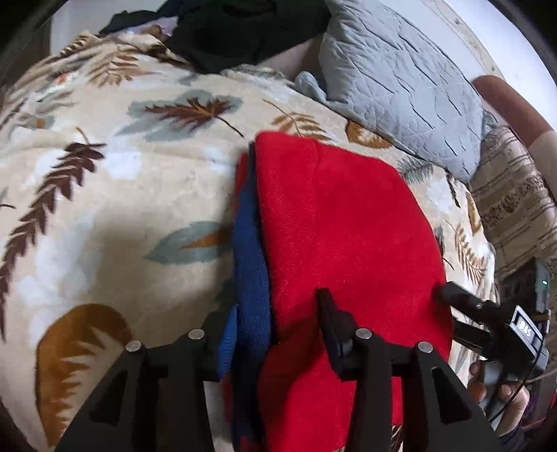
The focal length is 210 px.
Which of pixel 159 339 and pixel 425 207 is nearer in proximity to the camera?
pixel 159 339

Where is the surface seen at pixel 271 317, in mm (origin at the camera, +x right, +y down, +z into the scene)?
(-3, 39, 102)

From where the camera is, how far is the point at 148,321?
0.349 ft

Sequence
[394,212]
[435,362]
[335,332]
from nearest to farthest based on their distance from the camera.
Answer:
[435,362] < [335,332] < [394,212]

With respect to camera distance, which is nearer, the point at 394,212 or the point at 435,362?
the point at 435,362

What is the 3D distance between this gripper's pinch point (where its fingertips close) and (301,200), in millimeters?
62

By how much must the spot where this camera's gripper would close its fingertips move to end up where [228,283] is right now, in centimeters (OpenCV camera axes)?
(-3.3, -0.4, 1.0)

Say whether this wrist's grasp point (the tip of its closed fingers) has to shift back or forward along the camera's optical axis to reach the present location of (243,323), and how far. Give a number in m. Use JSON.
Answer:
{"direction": "back", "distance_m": 0.032}

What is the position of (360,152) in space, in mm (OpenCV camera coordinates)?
(131, -137, 301)

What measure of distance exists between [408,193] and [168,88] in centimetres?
33.9

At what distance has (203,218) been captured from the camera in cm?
15.4

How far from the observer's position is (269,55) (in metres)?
0.323

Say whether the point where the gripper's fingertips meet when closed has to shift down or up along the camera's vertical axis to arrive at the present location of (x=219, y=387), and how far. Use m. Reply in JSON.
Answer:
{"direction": "down", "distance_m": 0.057}

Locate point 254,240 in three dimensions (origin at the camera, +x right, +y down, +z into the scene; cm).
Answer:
(-1.3, 0.1, 12.0)

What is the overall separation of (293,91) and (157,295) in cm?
35.7

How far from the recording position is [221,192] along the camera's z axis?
6.67 inches

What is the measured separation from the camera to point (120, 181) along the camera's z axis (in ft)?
0.447

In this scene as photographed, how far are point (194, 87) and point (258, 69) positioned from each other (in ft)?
0.508

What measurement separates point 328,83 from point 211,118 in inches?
9.05

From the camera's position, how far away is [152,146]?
0.163 metres

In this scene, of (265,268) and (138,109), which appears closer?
(265,268)

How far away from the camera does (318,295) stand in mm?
107

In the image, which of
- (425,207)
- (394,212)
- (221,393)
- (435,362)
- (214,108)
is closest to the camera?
(435,362)

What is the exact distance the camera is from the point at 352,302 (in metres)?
0.115

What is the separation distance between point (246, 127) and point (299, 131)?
0.244ft

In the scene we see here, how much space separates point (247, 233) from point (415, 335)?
13.1 centimetres

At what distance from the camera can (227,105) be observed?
0.751 ft
